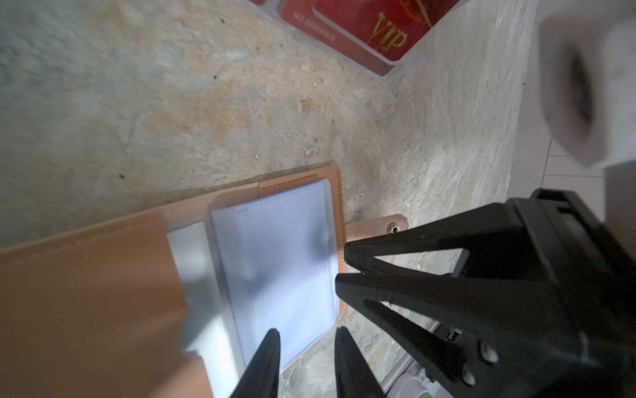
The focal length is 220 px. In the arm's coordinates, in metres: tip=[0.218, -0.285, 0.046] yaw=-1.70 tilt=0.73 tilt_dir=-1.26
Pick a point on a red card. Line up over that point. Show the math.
Red card: at (389, 25)
Going straight down, the gripper lands at: (267, 305)
Offset right in the picture ≈ 0.070 m
Offset up in the picture ≈ 0.139 m
Picture right, in the arm's axes = (cos(yaw), sin(yaw)) = (cos(-1.70), sin(-1.70)) = (-0.129, -0.992)
Picture up, in the arm's axes = (-sin(yaw), cos(yaw)) = (0.992, -0.129)
Move = offset right · picture right + offset up · picture up = 0.070 · (-0.129, -0.992) + 0.139 · (0.992, -0.129) = (0.129, -0.087) m
New position = tip + move = (0.218, -0.285) + (0.129, -0.087) = (0.347, -0.372) m
Length of the move = √(0.129² + (-0.087)²) = 0.156 m
Lined up already (within 0.02 m)? 0.156 ≥ 0.02, so no
